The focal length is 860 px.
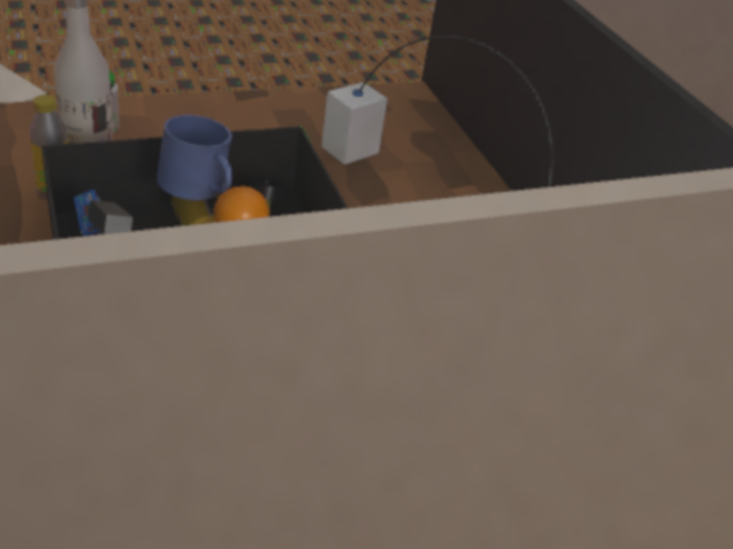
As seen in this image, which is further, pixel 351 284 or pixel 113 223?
pixel 113 223

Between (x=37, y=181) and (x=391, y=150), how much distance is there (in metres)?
0.60

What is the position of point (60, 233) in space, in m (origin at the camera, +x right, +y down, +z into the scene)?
(-0.441, -0.060, 1.245)

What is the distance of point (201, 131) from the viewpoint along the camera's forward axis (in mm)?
1233

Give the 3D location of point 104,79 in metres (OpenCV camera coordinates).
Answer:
(-0.384, -0.285, 1.250)

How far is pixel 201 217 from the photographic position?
3.939 ft

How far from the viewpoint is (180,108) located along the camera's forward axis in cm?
155.8

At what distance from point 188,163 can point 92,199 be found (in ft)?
0.49

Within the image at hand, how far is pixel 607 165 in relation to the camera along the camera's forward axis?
4.011 feet

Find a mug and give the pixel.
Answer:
[191,162]

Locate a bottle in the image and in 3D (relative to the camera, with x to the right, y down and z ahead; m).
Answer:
(83,78), at (-0.406, -0.281, 1.225)

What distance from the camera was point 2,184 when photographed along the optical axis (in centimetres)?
131.9

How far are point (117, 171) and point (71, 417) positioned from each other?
2.903 ft

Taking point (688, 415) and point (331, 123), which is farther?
point (331, 123)

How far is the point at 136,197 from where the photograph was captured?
1308 mm

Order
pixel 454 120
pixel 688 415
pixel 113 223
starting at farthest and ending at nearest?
pixel 454 120 → pixel 113 223 → pixel 688 415

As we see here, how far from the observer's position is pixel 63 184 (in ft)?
4.10

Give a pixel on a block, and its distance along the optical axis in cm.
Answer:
(108, 217), 108.7 cm

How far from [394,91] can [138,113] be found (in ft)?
1.67

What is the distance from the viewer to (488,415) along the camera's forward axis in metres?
0.57
